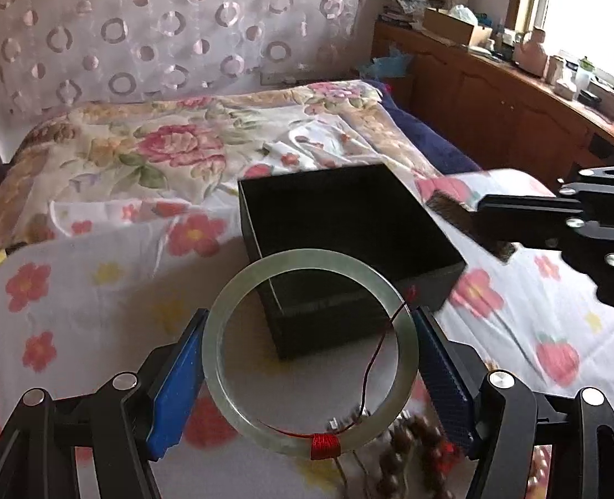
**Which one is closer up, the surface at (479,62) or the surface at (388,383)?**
The surface at (388,383)

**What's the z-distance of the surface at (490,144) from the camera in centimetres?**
137.8 cm

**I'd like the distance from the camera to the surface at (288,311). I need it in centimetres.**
17.5 cm

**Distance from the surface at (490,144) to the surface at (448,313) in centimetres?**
145.6 cm

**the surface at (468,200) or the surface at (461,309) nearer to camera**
The surface at (461,309)

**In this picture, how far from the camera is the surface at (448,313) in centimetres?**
24.8 cm

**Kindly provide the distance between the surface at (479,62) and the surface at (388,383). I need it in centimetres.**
161.1 cm

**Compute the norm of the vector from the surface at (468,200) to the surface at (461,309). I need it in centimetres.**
16.0 cm

